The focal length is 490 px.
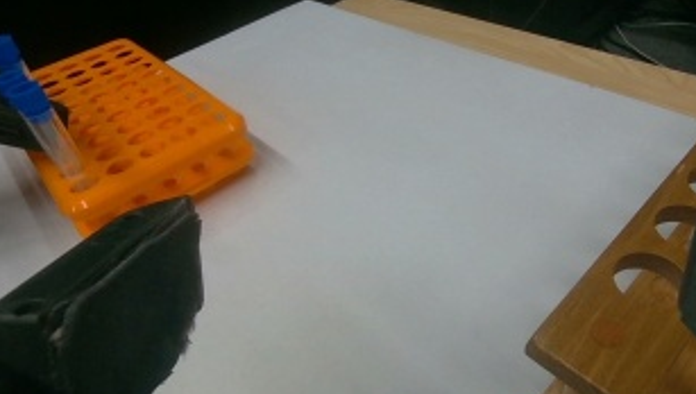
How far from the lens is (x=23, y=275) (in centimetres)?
33.9

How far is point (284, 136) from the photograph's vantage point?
411 millimetres

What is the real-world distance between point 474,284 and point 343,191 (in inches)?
4.68

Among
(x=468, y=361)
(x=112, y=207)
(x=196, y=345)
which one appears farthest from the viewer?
(x=112, y=207)

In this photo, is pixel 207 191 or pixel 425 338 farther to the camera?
pixel 207 191

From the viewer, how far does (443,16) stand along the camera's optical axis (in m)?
0.590

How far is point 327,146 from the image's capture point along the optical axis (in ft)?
1.277

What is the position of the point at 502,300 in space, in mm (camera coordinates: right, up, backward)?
(82, -55, -256)

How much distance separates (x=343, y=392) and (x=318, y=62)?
35.4 centimetres

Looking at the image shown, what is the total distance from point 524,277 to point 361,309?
9.1 centimetres

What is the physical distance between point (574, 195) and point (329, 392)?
0.191 metres

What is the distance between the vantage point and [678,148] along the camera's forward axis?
316 millimetres

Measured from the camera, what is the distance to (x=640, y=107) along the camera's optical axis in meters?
0.357

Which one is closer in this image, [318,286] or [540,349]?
[540,349]

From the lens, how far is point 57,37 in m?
0.950

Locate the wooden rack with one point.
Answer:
(678, 257)

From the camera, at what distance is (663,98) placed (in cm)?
39.4

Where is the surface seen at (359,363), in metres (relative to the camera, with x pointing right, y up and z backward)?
(0.006, -0.082, -0.245)
